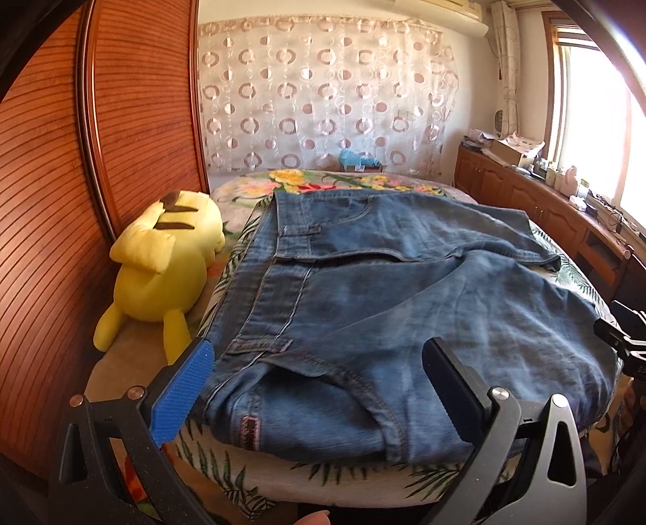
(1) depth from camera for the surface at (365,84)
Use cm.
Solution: 145.2 cm
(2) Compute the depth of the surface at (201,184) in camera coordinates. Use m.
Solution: 1.052 m
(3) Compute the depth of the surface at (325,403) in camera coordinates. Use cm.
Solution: 14.1 cm
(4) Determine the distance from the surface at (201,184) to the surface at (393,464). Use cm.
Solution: 122.9 cm
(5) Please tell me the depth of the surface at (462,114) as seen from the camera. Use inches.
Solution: 59.7 in
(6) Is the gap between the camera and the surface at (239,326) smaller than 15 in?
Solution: yep
